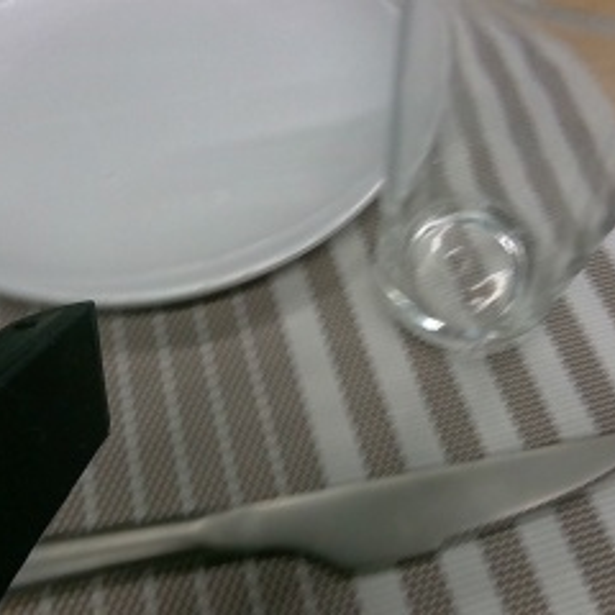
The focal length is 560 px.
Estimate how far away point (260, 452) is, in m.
0.157
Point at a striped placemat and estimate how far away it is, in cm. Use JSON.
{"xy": [278, 395], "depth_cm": 16.5}
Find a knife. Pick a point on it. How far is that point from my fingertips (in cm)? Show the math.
Where the fingertips would meet: pixel (373, 344), depth ≈ 11.4 cm
Knife: pixel (360, 526), depth ≈ 14.3 cm
Forward = object depth − fingertip depth = 14.3 − 11.4 = 2.9 cm
Right of the fingertips ≈ -0.1 cm
Down from the fingertips ≈ 4.9 cm
Total distance = √(forward² + right² + down²) = √(2.9² + (-0.1)² + 4.9²) = 5.7 cm
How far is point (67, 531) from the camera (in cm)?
14.3
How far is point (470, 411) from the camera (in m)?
0.163
